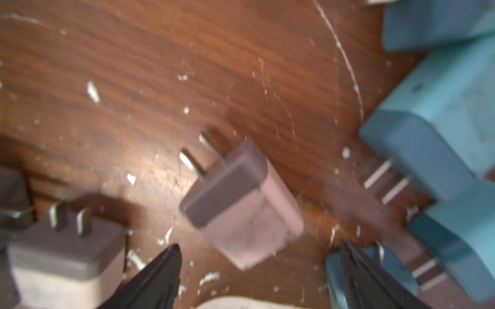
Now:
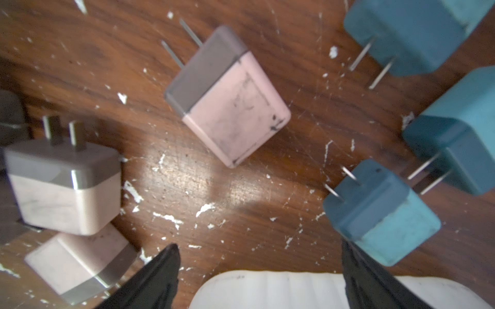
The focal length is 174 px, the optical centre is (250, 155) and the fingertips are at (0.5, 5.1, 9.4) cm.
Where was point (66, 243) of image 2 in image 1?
out of view
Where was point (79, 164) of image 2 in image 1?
[84, 257]
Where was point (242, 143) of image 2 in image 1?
[255, 251]
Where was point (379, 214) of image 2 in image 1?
out of view
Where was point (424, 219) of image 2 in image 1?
out of view
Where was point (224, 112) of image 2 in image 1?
[240, 228]
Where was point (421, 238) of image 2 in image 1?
out of view
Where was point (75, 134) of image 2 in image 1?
[82, 223]
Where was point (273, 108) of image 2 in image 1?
[287, 224]
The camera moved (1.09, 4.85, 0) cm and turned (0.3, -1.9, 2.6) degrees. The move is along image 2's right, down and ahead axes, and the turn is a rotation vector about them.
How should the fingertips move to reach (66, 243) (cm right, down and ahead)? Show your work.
Same point in image 1: out of view, so can't triangulate
Depth by eye ≈ 10.5 cm
Right of the camera ≈ -11.2 cm
Down from the camera ≈ 5.0 cm
Offset = (right, down, depth) - fingertips = (-11.2, 5.0, 10.5) - (0.5, 5.1, 9.4) = (-11.7, -0.1, 1.1) cm
If I closed now, would that point be between the fingertips? no
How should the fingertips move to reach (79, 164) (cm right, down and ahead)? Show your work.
Same point in image 1: (84, 257)
Lens distortion: small
With the camera's turn undone = (84, 257) rotated by (-0.3, 1.9, -2.6) degrees = (99, 262)
Parallax in y = 262 - 164 = 98 px
Pixels from centre = 262 - 155 = 107 px
Depth = (focal length * move down - pixels from centre * move ahead) / parallax = (174 * 4.85 - 107 * 0) / 98 = (843.9 - 0) / 98 = 843.9 / 98 = 8.6 cm
Right of the camera = (x - centre x) * depth / focal length = (79 - 250) * 8.6 / 174 = -8.5 cm
Down from the camera = (y - centre y) * depth / focal length = (164 - 155) * 8.6 / 174 = 0.4 cm
Offset = (right, down, depth) - fingertips = (-8.5, 0.4, 8.6) - (0.5, 5.1, 9.4) = (-9.0, -4.7, -0.8) cm
If I closed now, would that point be between the fingertips? no
